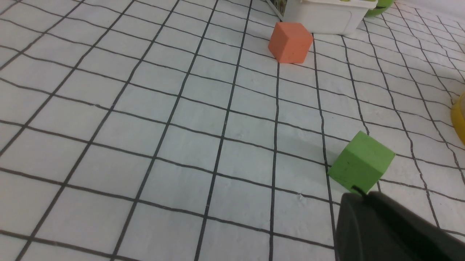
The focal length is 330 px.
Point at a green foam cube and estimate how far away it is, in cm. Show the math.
Pixel: (361, 162)
Opposite edges: (344, 187), (377, 141)
Apparent span = √((377 - 344)² + (187 - 141)²) = 57 px
Actual span ≈ 4.9 cm
Depth = focal length · actual span / apparent span = 330 · 4.9 / 57 = 28.4 cm
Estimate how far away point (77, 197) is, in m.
0.215
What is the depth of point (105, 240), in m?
0.199
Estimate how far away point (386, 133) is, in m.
0.359
